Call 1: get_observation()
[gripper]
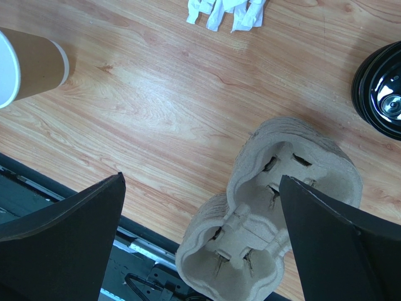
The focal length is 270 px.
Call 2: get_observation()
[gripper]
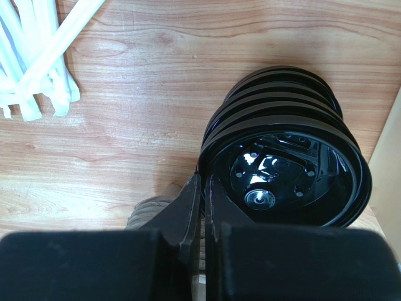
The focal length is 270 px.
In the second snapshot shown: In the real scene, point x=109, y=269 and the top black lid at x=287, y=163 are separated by 0.126 metres, point to point.
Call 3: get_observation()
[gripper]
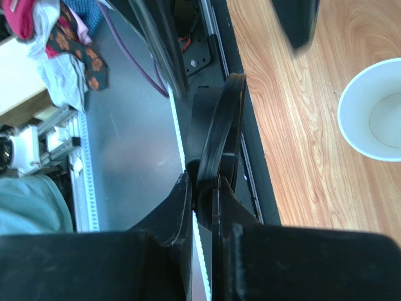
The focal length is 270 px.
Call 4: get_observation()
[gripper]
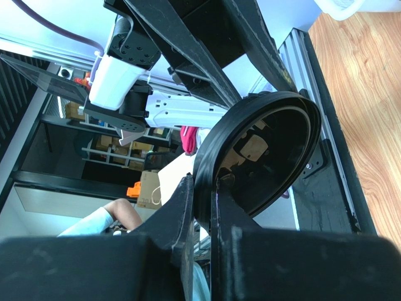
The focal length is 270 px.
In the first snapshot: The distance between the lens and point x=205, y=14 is 0.312 metres.
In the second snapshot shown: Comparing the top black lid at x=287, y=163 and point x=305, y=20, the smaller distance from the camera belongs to the top black lid at x=287, y=163.
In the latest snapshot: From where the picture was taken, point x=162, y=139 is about 4.452 metres away.
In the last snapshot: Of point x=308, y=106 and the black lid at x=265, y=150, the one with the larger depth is the black lid at x=265, y=150.
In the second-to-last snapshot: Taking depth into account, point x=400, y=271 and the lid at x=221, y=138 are 0.091 metres apart.
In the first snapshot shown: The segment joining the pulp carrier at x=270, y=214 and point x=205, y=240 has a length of 0.080 metres.
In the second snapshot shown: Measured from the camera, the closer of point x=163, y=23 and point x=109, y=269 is point x=109, y=269.
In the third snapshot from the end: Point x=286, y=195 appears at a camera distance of 0.154 metres.
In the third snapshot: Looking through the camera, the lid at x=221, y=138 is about 0.119 metres away.
